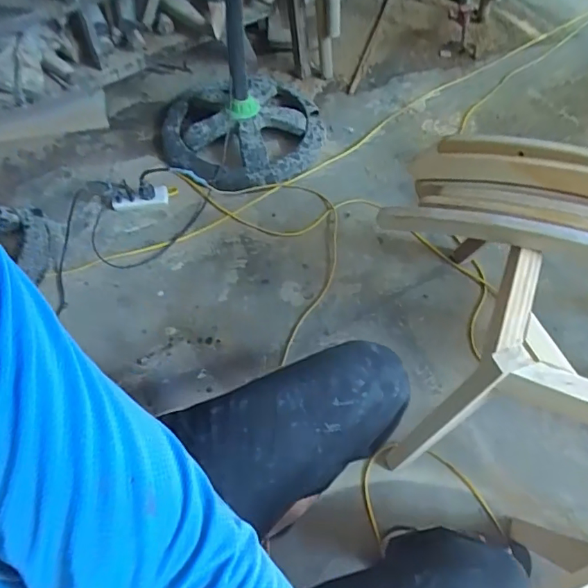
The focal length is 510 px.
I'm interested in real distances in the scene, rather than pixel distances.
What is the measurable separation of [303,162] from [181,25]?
18.51 inches

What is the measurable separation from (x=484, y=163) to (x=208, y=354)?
68.5cm

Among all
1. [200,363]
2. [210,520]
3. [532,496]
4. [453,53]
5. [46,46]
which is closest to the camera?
[210,520]

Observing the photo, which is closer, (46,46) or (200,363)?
(200,363)

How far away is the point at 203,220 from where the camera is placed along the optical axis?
1.35m

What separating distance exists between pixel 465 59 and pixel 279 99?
89.8 centimetres

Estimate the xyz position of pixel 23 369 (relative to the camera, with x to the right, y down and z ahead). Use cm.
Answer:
(-11.1, 3.1, 20.7)

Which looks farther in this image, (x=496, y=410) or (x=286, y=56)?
(x=286, y=56)

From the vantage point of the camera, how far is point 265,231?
51.89 inches

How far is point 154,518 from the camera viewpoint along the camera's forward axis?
0.779 feet

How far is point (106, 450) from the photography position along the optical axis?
0.749 ft

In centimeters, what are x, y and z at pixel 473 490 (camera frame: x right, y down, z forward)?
(35.4, 38.6, 99.3)

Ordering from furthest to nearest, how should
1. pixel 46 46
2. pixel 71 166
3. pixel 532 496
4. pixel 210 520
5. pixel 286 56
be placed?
pixel 286 56
pixel 71 166
pixel 46 46
pixel 532 496
pixel 210 520

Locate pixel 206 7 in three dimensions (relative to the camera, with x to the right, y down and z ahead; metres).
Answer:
(-0.219, -0.716, 1.262)

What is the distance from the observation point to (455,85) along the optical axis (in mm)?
1718

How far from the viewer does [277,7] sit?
130.6 centimetres

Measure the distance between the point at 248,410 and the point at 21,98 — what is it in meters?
1.14

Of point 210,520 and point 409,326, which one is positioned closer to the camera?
point 210,520

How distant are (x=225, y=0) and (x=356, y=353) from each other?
924mm

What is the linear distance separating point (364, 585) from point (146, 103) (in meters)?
1.43

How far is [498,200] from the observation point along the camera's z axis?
2.817ft

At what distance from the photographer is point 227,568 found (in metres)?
0.25

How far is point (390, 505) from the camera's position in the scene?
3.223ft
